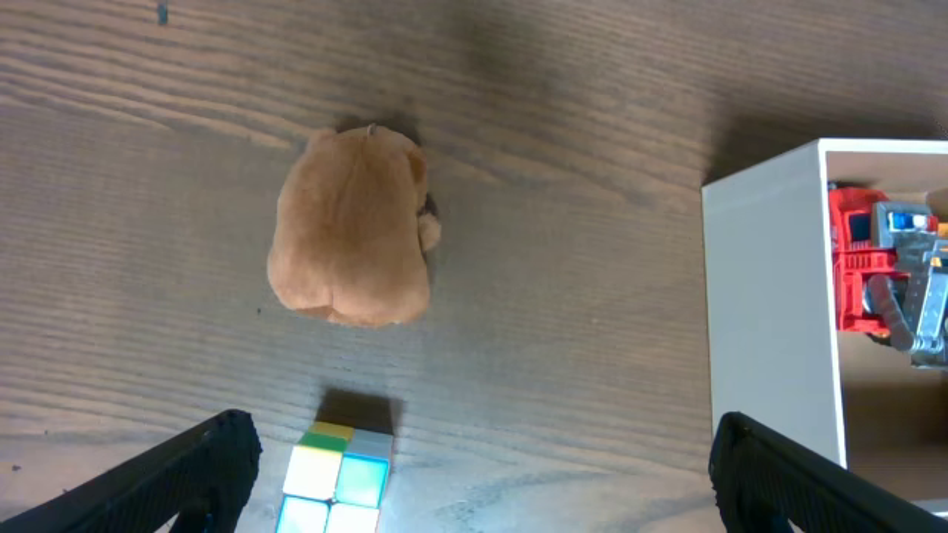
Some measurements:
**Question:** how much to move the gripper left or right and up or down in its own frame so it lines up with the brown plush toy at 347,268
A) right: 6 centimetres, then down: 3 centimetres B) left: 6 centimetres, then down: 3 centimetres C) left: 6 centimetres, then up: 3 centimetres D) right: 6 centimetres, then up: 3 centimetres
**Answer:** B

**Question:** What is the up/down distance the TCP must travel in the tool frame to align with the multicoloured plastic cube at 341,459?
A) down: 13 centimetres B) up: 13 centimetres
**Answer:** A

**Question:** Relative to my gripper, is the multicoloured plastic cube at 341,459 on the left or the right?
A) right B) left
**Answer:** B

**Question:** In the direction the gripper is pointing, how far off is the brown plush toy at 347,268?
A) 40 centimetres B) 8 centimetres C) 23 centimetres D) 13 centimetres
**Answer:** D

